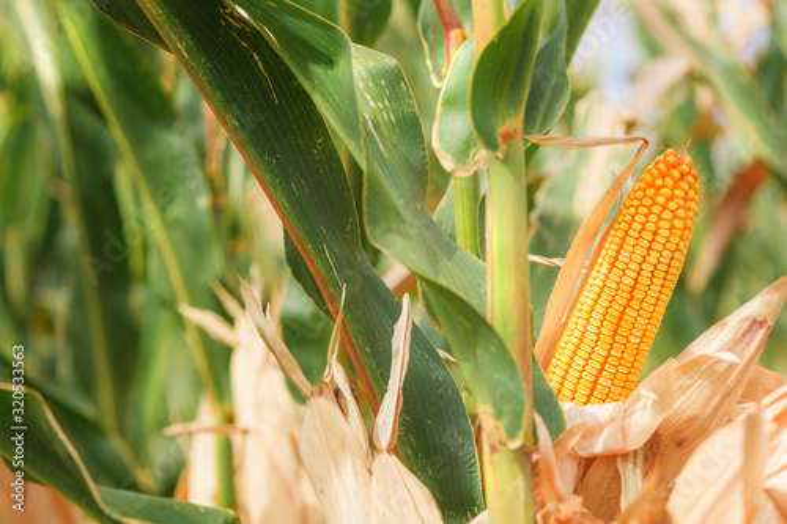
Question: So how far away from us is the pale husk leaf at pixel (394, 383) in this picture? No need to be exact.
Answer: Approximately 63 cm

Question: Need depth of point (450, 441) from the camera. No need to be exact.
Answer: Approximately 68 cm

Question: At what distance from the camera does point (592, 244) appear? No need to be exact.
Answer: Approximately 72 cm

